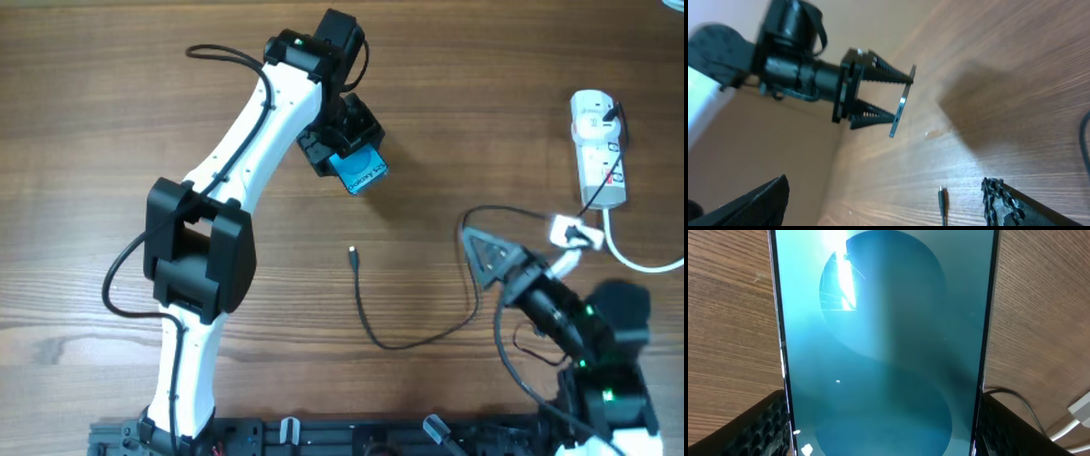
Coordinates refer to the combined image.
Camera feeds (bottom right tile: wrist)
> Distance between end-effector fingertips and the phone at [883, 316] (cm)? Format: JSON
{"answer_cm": 3.6}
